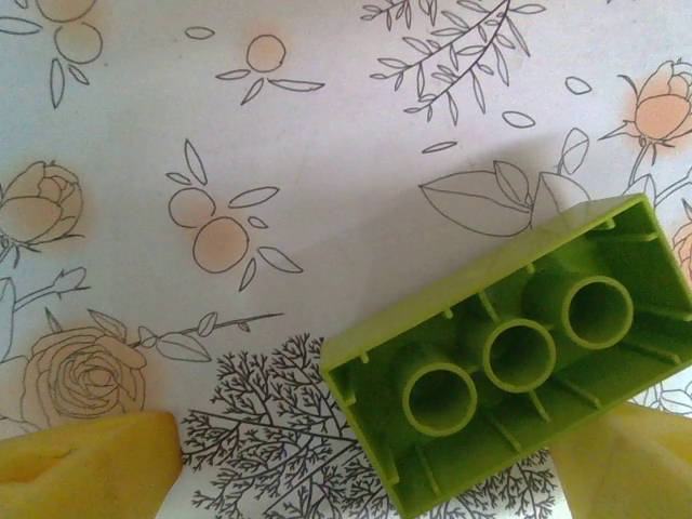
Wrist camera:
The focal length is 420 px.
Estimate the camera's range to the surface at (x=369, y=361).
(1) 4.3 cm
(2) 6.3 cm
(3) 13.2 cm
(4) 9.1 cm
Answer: 4
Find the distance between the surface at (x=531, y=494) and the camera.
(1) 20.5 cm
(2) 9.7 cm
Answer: 2
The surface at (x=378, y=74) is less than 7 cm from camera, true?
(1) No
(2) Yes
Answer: 1
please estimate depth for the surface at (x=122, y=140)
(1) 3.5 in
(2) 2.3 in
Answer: 1
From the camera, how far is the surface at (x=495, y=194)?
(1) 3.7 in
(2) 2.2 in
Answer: 1
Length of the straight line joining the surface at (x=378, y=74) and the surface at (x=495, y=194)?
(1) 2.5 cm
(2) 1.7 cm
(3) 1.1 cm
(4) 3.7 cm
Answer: 4
